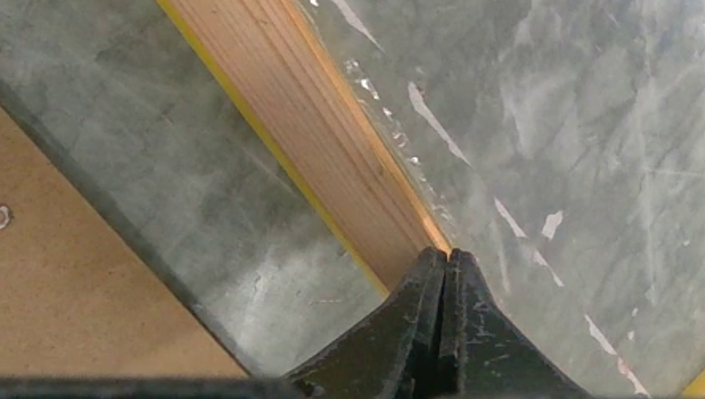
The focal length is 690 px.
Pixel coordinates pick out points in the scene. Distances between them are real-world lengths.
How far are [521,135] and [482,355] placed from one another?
0.10 metres

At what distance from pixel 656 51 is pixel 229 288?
13.0cm

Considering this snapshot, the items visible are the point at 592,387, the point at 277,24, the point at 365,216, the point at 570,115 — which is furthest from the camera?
the point at 592,387

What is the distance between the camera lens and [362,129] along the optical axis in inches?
5.65

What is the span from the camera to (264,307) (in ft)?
0.54

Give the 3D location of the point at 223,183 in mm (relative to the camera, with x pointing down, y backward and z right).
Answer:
(-3, -151, -26)

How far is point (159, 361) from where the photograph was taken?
0.15m

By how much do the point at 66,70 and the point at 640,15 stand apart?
0.14 metres

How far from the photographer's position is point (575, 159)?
18.5 centimetres

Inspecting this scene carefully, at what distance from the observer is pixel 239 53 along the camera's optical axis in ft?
0.43

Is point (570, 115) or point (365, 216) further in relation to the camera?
point (570, 115)

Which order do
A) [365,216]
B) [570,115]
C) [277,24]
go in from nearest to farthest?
1. [277,24]
2. [365,216]
3. [570,115]

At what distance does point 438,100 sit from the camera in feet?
0.54

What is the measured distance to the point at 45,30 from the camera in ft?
0.43

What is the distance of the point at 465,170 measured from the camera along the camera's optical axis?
0.17m

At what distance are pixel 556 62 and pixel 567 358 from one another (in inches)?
3.77

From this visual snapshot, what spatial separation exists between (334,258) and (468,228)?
0.121 feet

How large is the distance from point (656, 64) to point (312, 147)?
0.11 m

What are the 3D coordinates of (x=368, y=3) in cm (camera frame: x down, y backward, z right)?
(-4.2, -14.9, 0.4)

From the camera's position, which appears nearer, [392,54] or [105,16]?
[105,16]

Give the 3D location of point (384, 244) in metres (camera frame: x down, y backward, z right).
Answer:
(0.010, -0.156, 0.008)

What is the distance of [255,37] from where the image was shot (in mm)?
131
